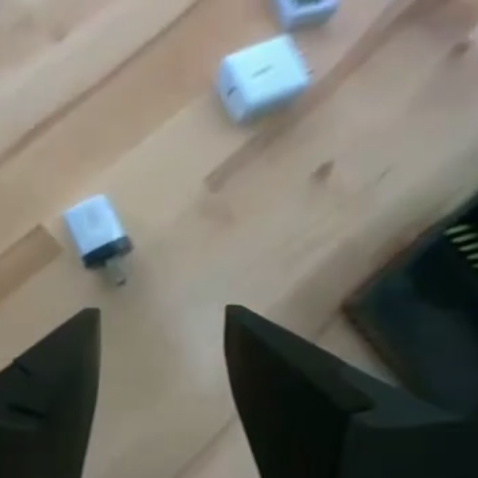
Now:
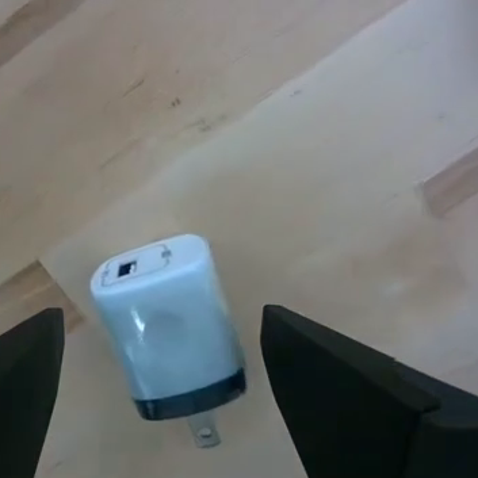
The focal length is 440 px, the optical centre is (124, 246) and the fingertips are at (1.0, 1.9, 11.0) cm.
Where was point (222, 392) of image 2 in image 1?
[118, 247]
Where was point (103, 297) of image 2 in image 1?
[66, 213]
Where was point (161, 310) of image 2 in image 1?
[90, 212]
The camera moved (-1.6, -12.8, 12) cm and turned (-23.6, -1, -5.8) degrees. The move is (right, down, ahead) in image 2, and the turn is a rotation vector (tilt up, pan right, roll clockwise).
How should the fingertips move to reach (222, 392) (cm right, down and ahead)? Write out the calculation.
Match in image 1: (118, 247)
Lens distortion: small
With the camera's turn undone = (118, 247) rotated by (23.6, 1, 5.8) degrees = (135, 55)
Shift in y = 55 - 392 = -337 px
Pixels from centre = 55 - 246 = -191 px
Depth = (focal length · move down - pixels from centre · move ahead) / shift = (440 · (-12.8) - (-191) · 12) / (-337) = (-5632 - (-2292)) / (-337) = -3340 / (-337) = 9.9 cm
Right of the camera = (x - centre x) · depth / focal length = (222 - 124) · 9.9 / 440 = 2.2 cm
Down from the camera = (y - centre y) · depth / focal length = (392 - 246) · 9.9 / 440 = 3.3 cm
From the fingertips = (right, down, depth) - fingertips = (2.2, 3.3, 9.9) - (1.0, 1.9, 11.0) = (1.2, 1.4, -1.1) cm
Between the fingers? yes
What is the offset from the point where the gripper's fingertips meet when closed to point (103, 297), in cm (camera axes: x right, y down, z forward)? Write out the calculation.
Match in image 1: (66, 213)
Lens distortion: small
With the camera's turn undone = (66, 213) rotated by (23.6, 1, 5.8) degrees = (81, 7)
Shift in y = 7 - 297 = -290 px
Pixels from centre = 7 - 246 = -239 px
Depth = (focal length · move down - pixels from centre · move ahead) / shift = (440 · (-12.8) - (-239) · 12) / (-290) = (-5632 - (-2868)) / (-290) = -2764 / (-290) = 9.5 cm
Right of the camera = (x - centre x) · depth / focal length = (103 - 124) · 9.5 / 440 = -0.5 cm
Down from the camera = (y - centre y) · depth / focal length = (297 - 246) · 9.5 / 440 = 1.1 cm
From the fingertips = (right, down, depth) - fingertips = (-0.5, 1.1, 9.5) - (1.0, 1.9, 11.0) = (-1.5, -0.8, -1.5) cm
Between the fingers? maybe
